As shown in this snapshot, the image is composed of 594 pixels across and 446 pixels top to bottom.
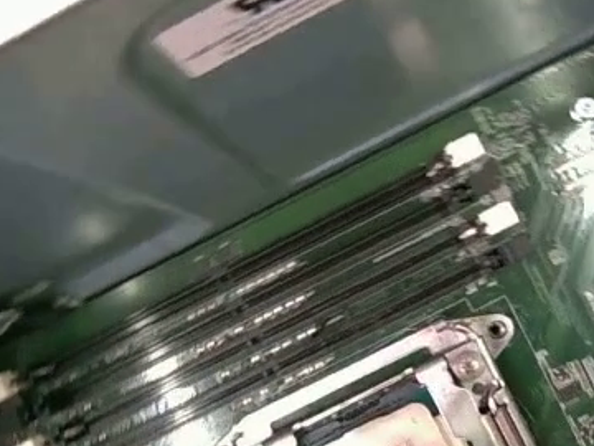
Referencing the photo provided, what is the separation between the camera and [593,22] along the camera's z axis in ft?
0.594

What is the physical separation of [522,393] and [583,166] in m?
0.070

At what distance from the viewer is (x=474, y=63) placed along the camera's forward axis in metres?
0.164

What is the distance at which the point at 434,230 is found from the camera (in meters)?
0.189

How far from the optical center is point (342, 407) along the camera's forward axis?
0.188m

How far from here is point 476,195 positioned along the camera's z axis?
0.177 m

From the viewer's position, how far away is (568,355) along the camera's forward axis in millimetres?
184

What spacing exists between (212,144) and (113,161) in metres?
0.021

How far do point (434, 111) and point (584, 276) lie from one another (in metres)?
0.065

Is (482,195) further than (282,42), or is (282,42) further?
(482,195)

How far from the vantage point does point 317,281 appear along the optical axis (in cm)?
19.4

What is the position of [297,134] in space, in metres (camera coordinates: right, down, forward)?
(0.001, -0.020, 0.151)

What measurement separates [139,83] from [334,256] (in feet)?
0.358

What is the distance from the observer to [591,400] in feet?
0.595

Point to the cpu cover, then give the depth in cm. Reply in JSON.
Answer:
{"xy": [490, 380], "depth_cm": 18.1}

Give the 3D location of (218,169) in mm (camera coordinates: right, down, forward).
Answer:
(-17, -11, 148)

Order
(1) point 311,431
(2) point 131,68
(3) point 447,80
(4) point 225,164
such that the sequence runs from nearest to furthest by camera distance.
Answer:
(2) point 131,68 < (4) point 225,164 < (3) point 447,80 < (1) point 311,431
